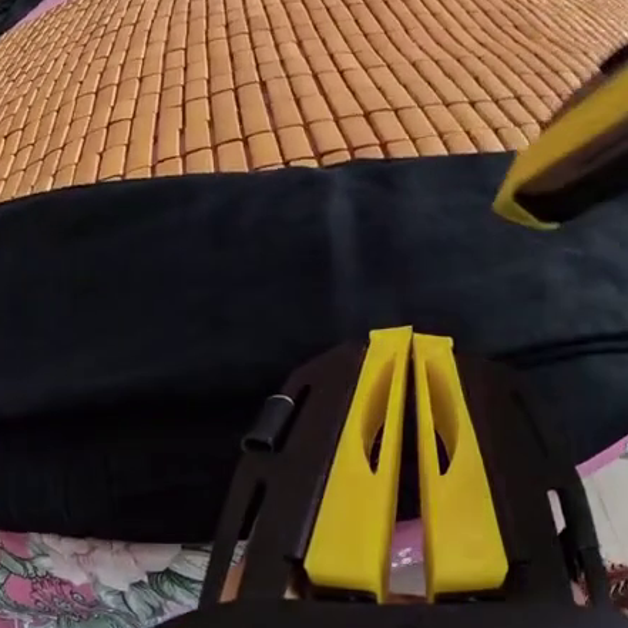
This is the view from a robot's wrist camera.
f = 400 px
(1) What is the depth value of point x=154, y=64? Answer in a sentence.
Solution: Measured from the camera, point x=154, y=64 is 0.408 m away.
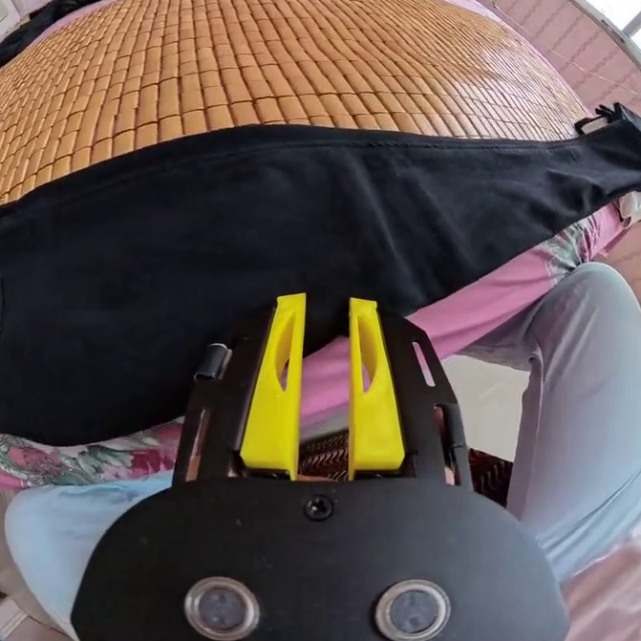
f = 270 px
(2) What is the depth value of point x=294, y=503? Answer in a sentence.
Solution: Measured from the camera, point x=294, y=503 is 0.050 m away.
